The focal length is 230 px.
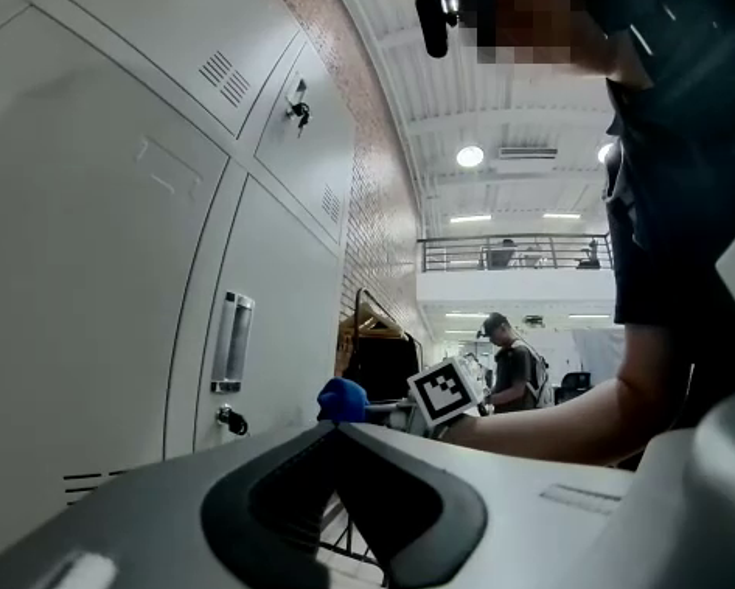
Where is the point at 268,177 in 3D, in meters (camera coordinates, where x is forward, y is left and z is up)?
(0.279, 0.128, 0.158)

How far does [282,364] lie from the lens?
0.289 metres

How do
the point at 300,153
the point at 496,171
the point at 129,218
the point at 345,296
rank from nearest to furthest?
1. the point at 129,218
2. the point at 300,153
3. the point at 345,296
4. the point at 496,171

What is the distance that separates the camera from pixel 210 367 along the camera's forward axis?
7.26 inches

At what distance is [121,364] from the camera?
4.27 inches

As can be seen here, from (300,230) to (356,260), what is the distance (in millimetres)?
1506

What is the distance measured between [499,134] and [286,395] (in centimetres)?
518.4

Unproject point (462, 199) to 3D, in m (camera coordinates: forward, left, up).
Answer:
(4.818, -2.055, 2.037)

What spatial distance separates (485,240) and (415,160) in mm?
2221

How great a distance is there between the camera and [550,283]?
408.0 cm

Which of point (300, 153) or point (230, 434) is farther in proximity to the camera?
point (300, 153)

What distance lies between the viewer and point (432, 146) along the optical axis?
158.60 inches

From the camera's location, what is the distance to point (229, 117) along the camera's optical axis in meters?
0.210

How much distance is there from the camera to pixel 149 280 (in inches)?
5.37

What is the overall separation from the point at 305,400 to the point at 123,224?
1.048ft

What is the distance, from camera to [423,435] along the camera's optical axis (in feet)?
0.829

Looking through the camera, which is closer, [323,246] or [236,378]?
[236,378]

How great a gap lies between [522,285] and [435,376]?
4.995 meters

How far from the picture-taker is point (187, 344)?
164mm

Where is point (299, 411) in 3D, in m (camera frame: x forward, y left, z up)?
(0.314, 0.099, -0.174)

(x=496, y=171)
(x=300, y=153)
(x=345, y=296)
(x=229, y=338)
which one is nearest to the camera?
(x=229, y=338)

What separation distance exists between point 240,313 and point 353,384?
179 mm

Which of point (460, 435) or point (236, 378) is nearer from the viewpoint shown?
point (236, 378)
